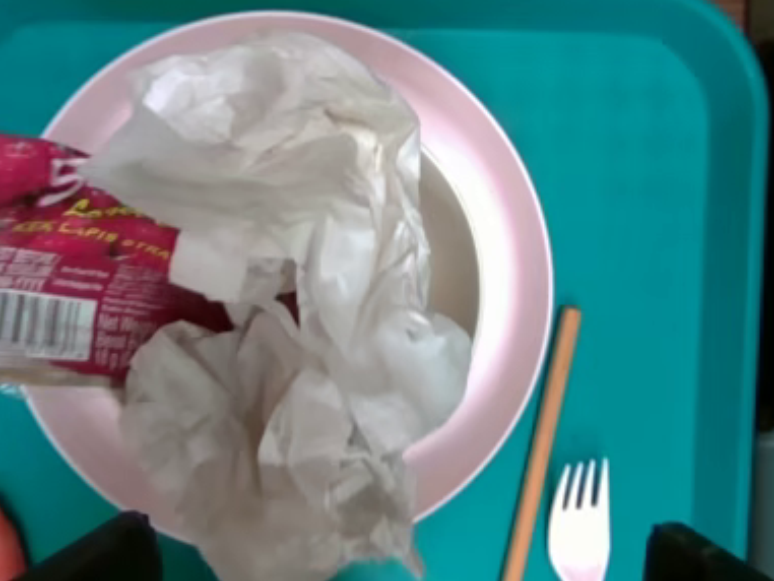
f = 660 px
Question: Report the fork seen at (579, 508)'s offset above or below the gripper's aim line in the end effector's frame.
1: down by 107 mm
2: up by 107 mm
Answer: 1

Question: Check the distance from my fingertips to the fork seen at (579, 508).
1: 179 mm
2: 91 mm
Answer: 1

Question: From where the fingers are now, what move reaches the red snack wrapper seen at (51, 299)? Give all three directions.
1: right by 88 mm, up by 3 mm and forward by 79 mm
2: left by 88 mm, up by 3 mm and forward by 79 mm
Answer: 2

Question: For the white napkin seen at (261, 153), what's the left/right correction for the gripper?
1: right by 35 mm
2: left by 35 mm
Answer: 2

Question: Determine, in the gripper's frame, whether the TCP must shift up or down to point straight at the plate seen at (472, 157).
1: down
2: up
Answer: 2

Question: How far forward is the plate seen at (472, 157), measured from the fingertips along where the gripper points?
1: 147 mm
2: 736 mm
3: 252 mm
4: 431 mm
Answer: 1

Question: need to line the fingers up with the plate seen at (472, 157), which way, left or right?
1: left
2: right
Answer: 2

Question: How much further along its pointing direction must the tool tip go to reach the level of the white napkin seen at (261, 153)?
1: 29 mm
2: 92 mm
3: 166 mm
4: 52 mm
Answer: 2

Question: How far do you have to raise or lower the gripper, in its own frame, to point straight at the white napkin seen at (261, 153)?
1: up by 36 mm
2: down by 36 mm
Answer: 1

